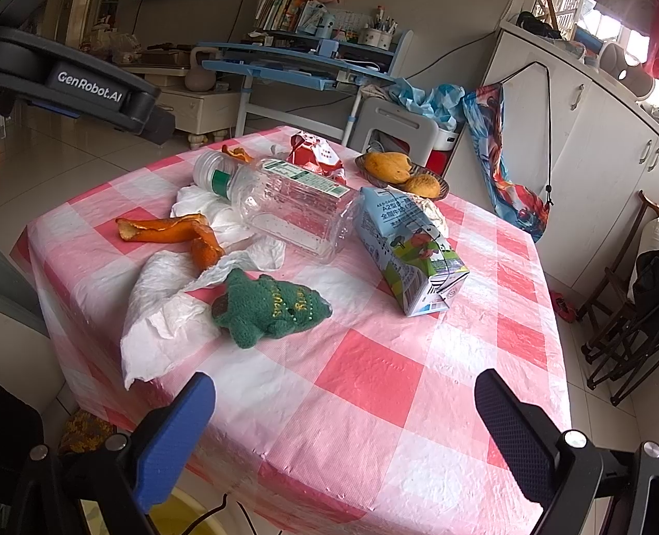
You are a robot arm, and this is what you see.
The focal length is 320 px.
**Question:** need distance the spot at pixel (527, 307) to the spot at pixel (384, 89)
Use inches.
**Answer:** about 47 in

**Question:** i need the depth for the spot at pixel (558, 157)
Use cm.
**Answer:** about 95 cm

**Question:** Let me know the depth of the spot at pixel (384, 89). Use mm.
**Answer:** about 1185 mm

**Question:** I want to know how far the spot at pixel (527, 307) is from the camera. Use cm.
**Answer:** about 29 cm

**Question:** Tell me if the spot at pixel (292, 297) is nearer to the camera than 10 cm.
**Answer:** no

